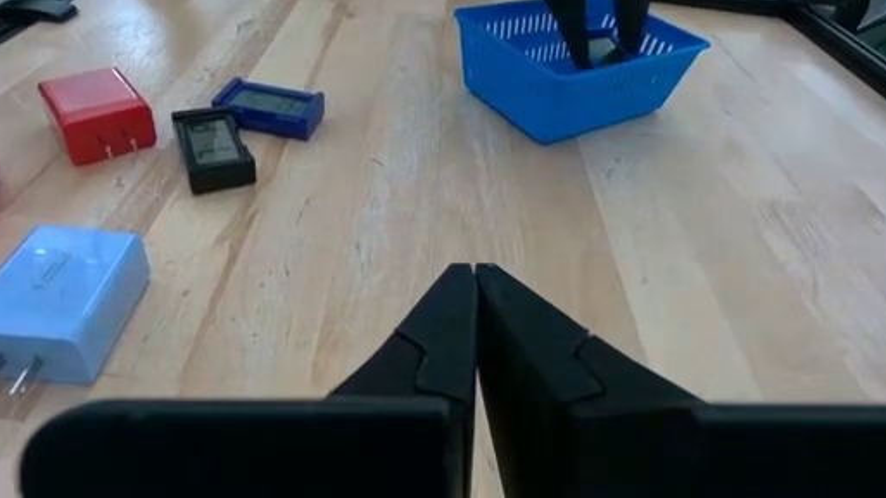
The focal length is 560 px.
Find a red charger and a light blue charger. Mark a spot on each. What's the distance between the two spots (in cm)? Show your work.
Red charger: at (97, 108), depth ≈ 30.1 cm
Light blue charger: at (37, 331), depth ≈ 18.7 cm
Difference across the image ≈ 10.2 cm
Depth difference = 30.1 − 18.7 = 11.4 cm
Total distance = √(difference across the image² + depth difference²) = √(10.2² + 11.4²) = 15.3 cm
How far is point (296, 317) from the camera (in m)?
0.239
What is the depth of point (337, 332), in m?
0.234
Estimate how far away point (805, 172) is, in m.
0.378
